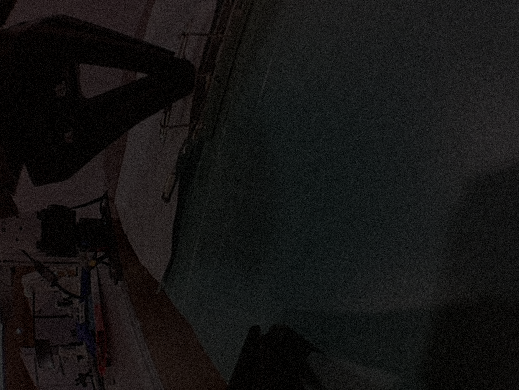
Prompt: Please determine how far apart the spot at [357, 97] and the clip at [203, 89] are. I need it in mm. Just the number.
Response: 88

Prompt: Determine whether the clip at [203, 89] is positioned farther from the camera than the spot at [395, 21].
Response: Yes.

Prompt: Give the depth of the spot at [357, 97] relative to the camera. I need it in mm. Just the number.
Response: 78

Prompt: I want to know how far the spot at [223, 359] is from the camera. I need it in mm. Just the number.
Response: 127

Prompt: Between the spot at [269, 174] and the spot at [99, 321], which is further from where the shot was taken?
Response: spot at [99, 321]

